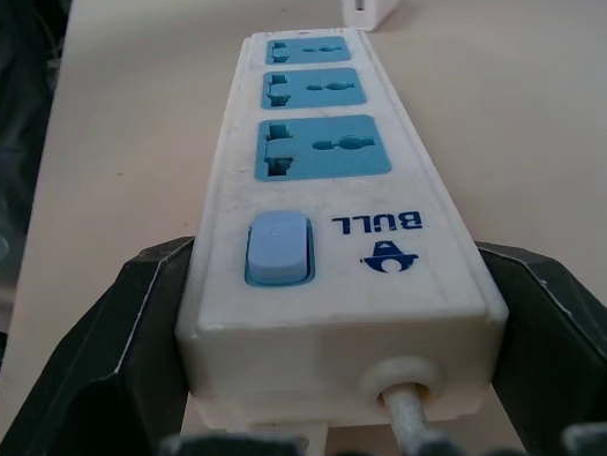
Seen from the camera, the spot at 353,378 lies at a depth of 7.9cm.
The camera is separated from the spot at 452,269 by 7.9cm.
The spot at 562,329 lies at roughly 6.4cm from the camera.
